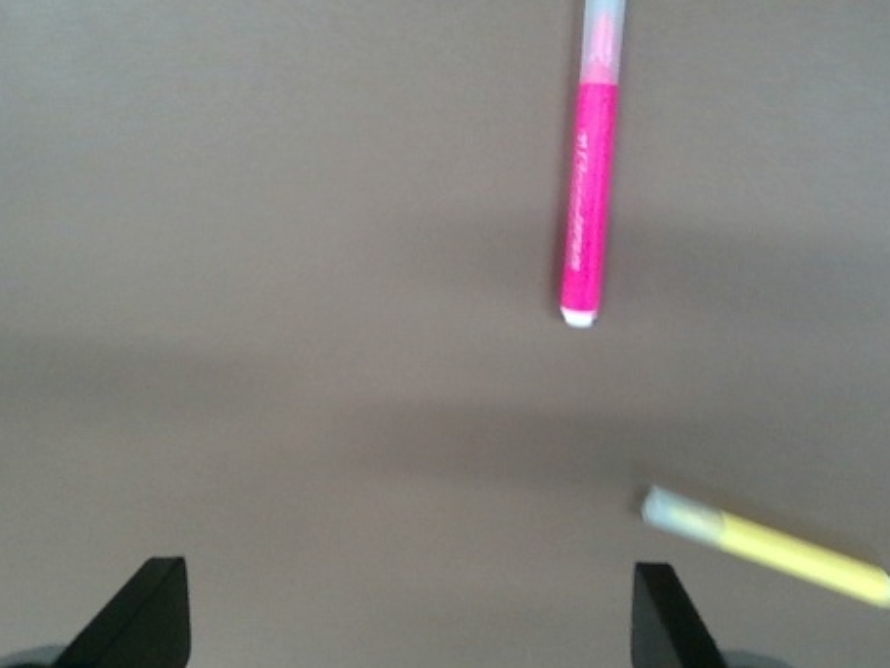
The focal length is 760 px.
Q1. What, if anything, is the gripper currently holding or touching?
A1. The gripper does not appear to be holding or touching anything.

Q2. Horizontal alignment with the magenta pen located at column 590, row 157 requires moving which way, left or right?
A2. right

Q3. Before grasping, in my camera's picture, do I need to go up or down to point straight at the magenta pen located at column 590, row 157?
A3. up

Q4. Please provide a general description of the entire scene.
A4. Two capped pens, one bright pink and one yellow, lie apart on a plain greyish-brown surface. The dark tips of a gripper are visible along the bottom edge, and soft shadows fall across the surface.

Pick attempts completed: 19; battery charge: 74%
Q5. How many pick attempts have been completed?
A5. 19 pick attempts

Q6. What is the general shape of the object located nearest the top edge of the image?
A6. A long, slender cylinder

